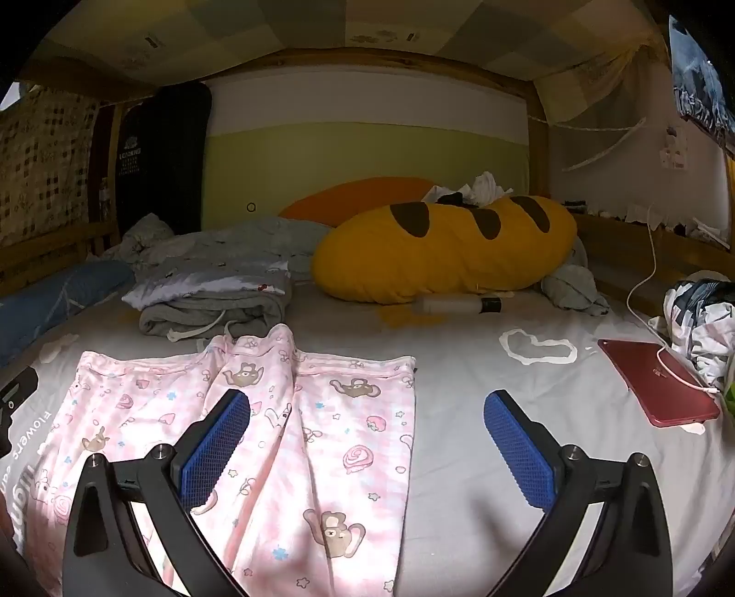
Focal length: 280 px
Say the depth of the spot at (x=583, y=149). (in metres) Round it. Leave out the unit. 0.71
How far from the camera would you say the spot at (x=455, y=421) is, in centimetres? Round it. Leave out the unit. 25
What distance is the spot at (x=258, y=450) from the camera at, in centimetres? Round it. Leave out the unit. 20
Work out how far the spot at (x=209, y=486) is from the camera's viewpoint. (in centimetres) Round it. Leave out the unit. 7
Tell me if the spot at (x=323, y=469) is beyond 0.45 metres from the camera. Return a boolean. False
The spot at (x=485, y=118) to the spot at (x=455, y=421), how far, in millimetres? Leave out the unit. 1295
